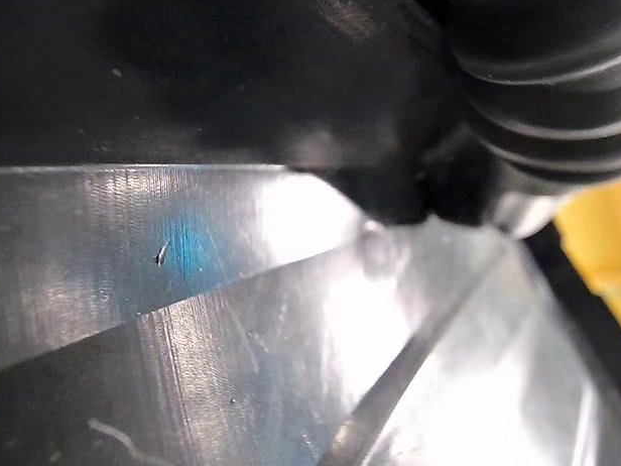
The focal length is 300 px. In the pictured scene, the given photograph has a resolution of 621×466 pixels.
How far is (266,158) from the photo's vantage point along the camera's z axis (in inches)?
2.93

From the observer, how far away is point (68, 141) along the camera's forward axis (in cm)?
5.2

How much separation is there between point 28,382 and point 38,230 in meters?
0.022

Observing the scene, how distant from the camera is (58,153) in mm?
52

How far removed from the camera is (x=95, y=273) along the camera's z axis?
52mm

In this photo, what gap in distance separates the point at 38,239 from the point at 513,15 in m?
0.075

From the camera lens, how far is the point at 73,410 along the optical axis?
4.7 centimetres

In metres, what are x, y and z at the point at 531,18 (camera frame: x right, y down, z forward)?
(0.028, -0.027, 0.039)

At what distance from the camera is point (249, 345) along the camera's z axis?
0.232ft

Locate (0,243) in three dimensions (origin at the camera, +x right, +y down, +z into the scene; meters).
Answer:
(-0.045, 0.002, 0.045)

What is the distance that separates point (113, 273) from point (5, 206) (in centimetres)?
1.7

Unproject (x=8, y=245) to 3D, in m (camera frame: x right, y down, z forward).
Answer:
(-0.045, 0.002, 0.046)

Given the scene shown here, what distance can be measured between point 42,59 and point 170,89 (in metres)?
0.015

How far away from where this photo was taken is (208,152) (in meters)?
0.065

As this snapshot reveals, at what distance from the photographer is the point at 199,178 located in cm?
6.7

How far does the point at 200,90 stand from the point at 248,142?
0.054 ft

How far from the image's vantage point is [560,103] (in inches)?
1.73

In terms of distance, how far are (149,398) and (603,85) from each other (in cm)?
8.5
